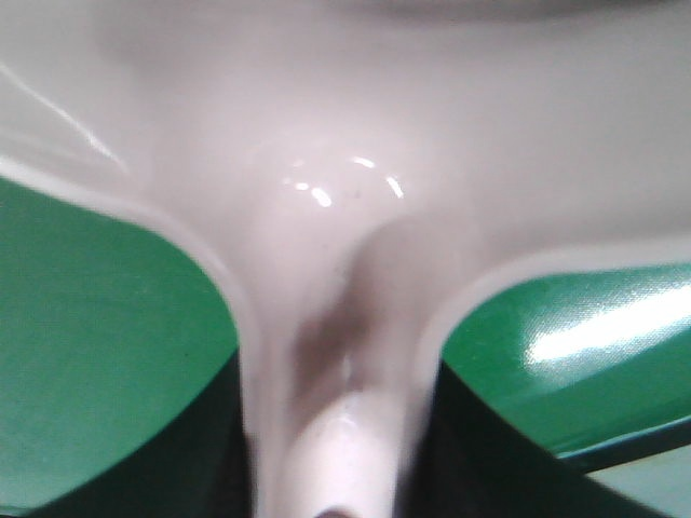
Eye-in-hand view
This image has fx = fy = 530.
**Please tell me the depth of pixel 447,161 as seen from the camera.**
Approx. 0.140m.

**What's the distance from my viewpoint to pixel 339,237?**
Approx. 0.133m.

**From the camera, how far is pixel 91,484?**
Approx. 0.065m.

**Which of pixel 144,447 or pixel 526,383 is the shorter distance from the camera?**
Pixel 144,447.

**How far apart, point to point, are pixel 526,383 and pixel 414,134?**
Approx. 0.127m.

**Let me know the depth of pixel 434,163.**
Approx. 0.141m.

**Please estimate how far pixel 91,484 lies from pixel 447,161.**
Approx. 0.108m.

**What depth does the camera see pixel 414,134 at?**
Approx. 0.135m.

